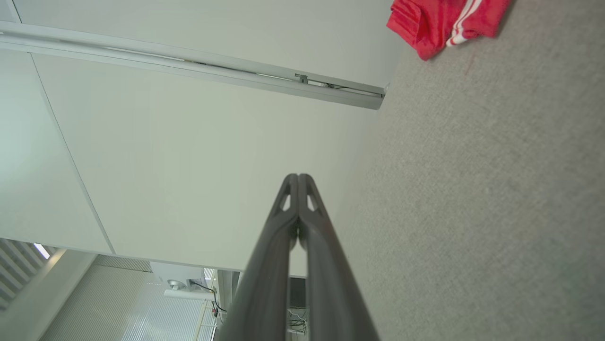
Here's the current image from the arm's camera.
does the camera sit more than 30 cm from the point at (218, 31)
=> yes
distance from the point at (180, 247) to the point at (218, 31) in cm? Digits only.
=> 96.8
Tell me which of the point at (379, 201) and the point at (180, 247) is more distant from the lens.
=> point at (180, 247)
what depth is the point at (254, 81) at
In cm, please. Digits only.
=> 64.1
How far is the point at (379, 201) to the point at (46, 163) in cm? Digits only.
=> 116.0
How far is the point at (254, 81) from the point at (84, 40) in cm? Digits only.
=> 46.3
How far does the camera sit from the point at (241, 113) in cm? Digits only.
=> 69.4
